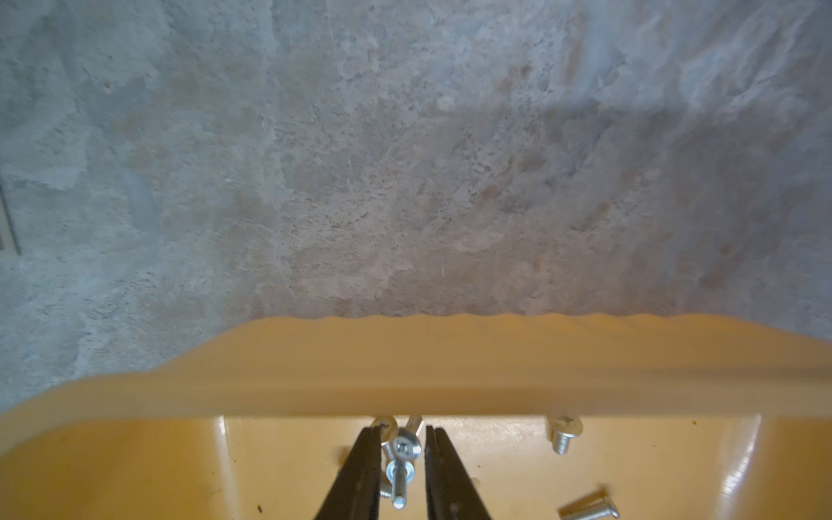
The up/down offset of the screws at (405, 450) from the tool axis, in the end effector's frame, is 21 mm down.
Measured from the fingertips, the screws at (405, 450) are 24 mm away.
